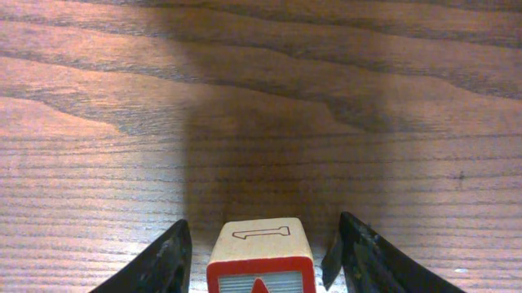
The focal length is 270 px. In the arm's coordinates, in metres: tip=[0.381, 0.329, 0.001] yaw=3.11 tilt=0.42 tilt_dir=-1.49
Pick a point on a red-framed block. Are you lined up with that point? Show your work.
Red-framed block: pixel (261, 249)
Spot straight below the gripper: (257, 242)
Gap right in the picture ≈ 0.002 m
Gap up in the picture ≈ 0.005 m, ignoring height (the point only appears below the landing spot because of the viewpoint)
Picture right, in the arm's axes = (cos(yaw), sin(yaw)) = (cos(3.11), sin(3.11)) = (-1.000, 0.032)
Picture up, in the arm's axes = (-sin(yaw), cos(yaw)) = (-0.032, -1.000)
Move = gap right × picture right + gap up × picture up = 0.002 × (-1.000, 0.032) + 0.005 × (-0.032, -1.000) = (-0.002, -0.005) m
New position = tip + move = (0.381, 0.329) + (-0.002, -0.005) = (0.379, 0.324) m
Length of the move = √((-0.002)² + (-0.005)²) = 0.005 m
Lined up (within 0.02 m)? 0.005 < 0.02, so yes
